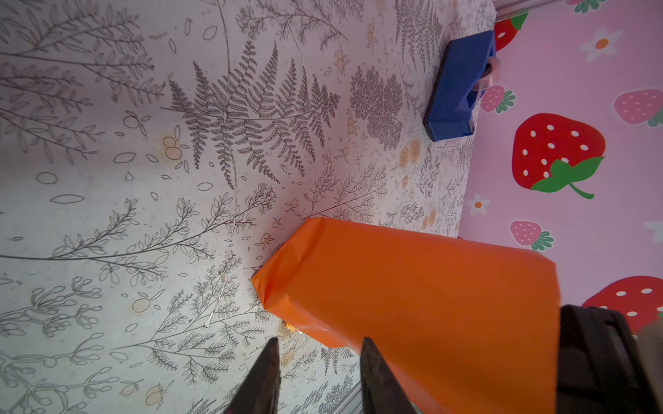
**what depth is the spot at pixel (336, 130) at**
9.4 inches

**How far away from the viewer does the spot at pixel (351, 284) sit?**
6.7 inches

**Tell me how far into the scene the spot at pixel (310, 107) sits, measured from the camera.**
8.2 inches

**What's the camera-distance offset of the spot at pixel (525, 30) beyond the spot at pixel (484, 326)?**
17.9 inches

**What's the depth to the spot at pixel (408, 220)?**
16.0 inches

